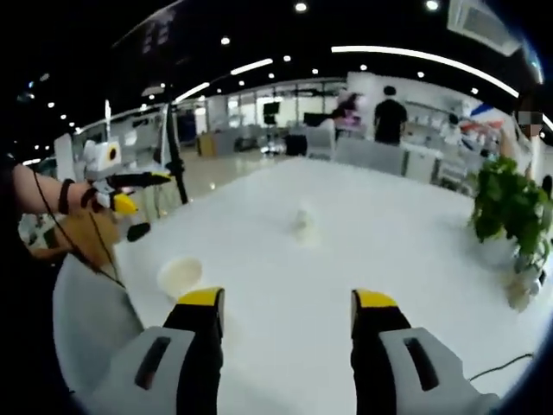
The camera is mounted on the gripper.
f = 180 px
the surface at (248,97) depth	208 in.
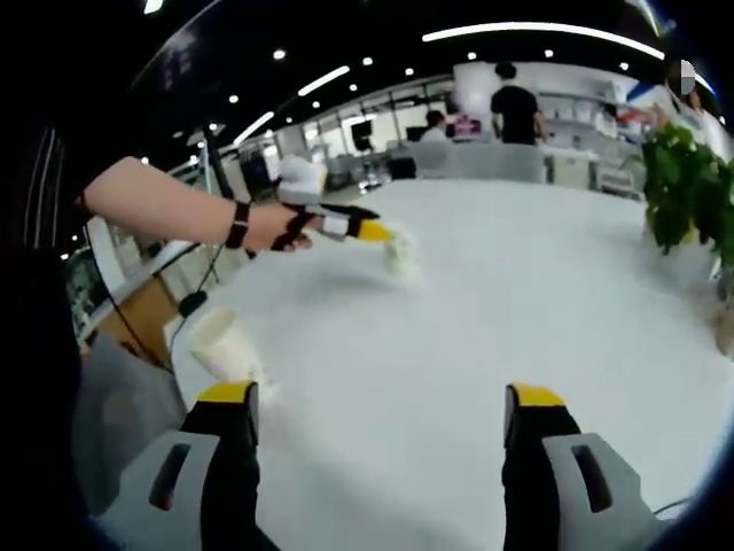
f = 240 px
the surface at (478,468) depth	6 in.
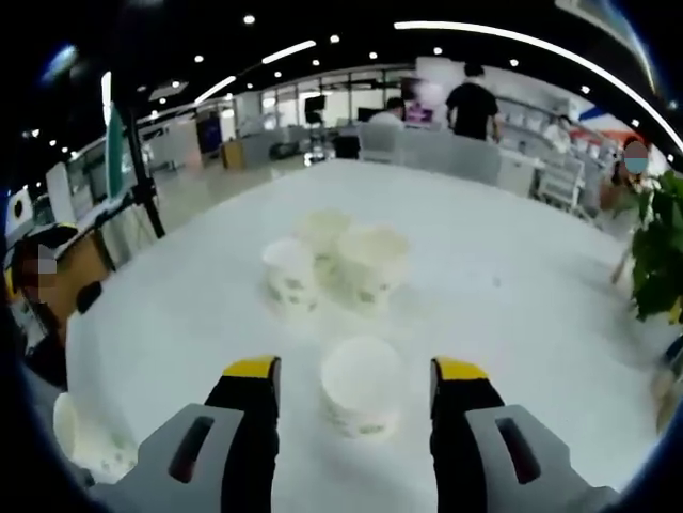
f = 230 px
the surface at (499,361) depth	7 in.
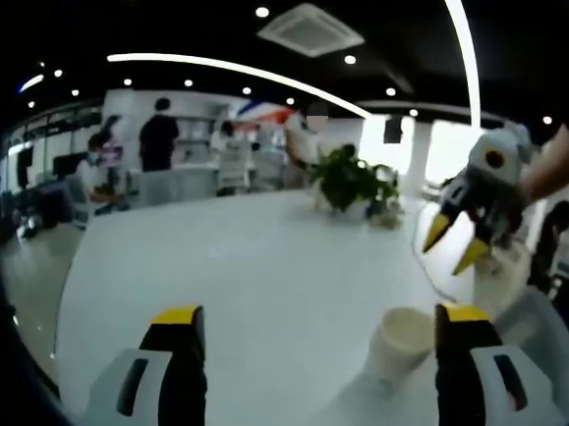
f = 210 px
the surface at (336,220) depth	36 in.
